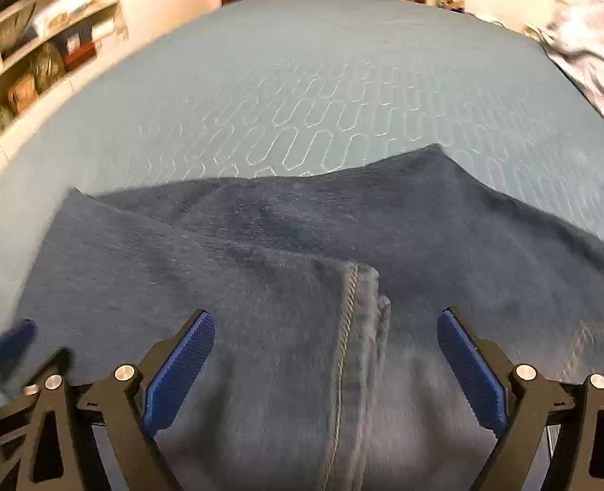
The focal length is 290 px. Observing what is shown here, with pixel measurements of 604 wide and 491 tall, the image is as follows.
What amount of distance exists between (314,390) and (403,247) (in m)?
0.107

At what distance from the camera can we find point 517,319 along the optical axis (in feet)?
0.474

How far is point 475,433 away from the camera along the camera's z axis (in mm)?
114

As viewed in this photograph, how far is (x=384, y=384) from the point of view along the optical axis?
140 mm

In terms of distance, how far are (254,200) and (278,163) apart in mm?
49

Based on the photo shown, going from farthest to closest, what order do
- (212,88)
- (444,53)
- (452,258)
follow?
(444,53), (212,88), (452,258)

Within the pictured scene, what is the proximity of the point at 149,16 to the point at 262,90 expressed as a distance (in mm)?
1827

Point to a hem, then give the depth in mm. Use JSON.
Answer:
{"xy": [351, 345], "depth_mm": 151}

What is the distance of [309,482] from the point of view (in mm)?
112

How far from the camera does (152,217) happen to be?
0.221m

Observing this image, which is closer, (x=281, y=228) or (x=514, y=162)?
(x=281, y=228)

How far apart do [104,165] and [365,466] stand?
1.231ft

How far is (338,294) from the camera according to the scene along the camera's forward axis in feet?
0.554

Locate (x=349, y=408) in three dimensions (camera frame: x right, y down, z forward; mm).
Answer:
(23, 86, 134)

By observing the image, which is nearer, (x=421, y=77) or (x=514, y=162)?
(x=514, y=162)

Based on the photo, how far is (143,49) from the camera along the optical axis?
61.4 centimetres

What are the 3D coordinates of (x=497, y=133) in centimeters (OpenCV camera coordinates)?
(23.4, -13.5, 27.3)

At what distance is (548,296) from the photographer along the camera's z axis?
0.147 m
